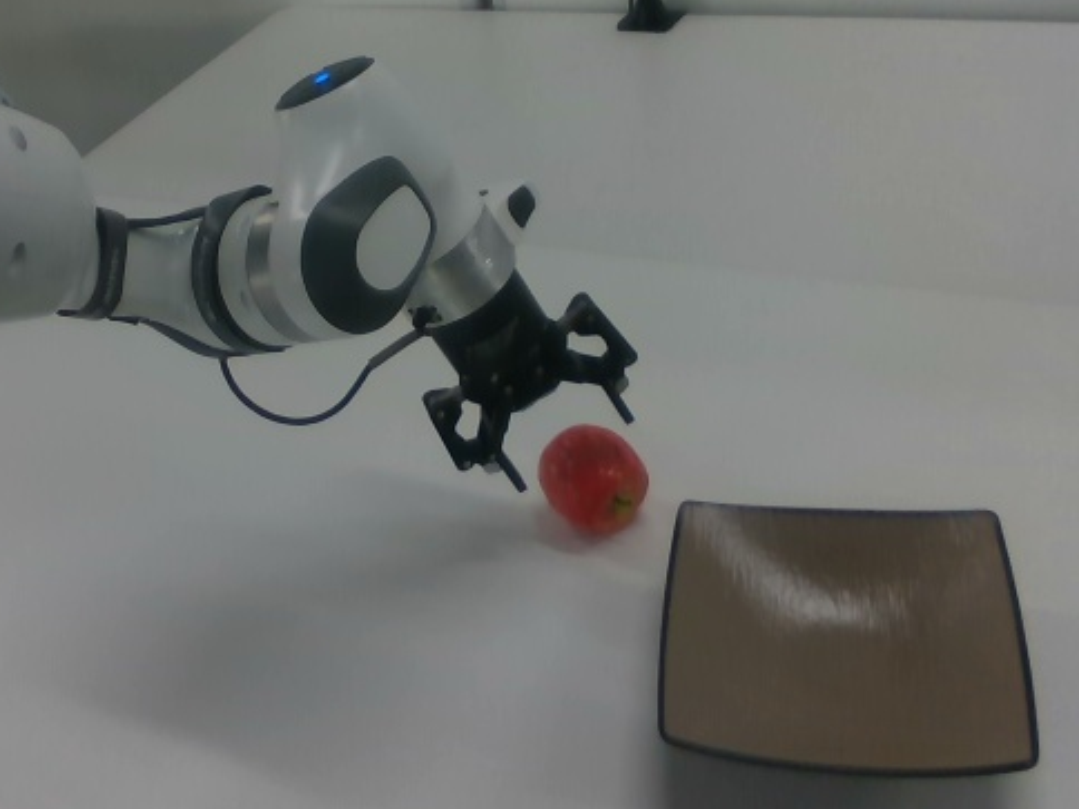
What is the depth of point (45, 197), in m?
0.622
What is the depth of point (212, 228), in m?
0.832
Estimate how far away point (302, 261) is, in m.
0.771
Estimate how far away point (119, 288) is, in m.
0.799
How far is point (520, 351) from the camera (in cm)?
91.0
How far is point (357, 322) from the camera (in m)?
0.792
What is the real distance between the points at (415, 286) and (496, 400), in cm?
12.5
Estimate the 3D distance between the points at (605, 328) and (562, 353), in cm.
3.4
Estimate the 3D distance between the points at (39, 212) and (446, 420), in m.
0.411
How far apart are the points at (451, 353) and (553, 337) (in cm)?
7.7
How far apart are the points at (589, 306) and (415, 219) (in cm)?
19.0
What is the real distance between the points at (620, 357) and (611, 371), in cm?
1.2
